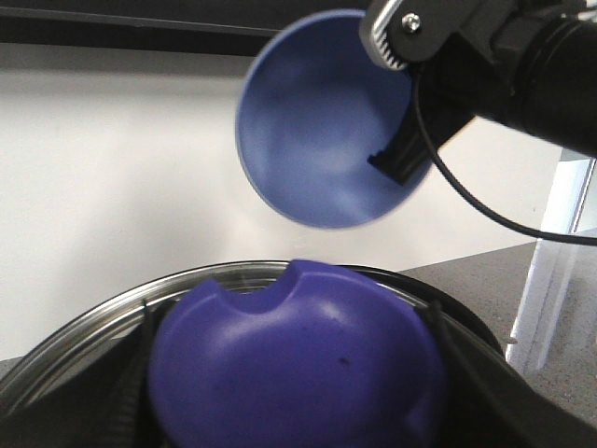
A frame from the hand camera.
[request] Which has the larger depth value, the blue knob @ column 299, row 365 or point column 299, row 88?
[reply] Point column 299, row 88.
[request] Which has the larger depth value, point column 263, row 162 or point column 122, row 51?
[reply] Point column 122, row 51.
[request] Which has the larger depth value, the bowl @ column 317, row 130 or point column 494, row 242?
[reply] Point column 494, row 242.
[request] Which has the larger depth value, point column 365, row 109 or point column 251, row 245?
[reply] Point column 251, row 245.
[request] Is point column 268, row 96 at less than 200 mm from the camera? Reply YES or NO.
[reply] NO.
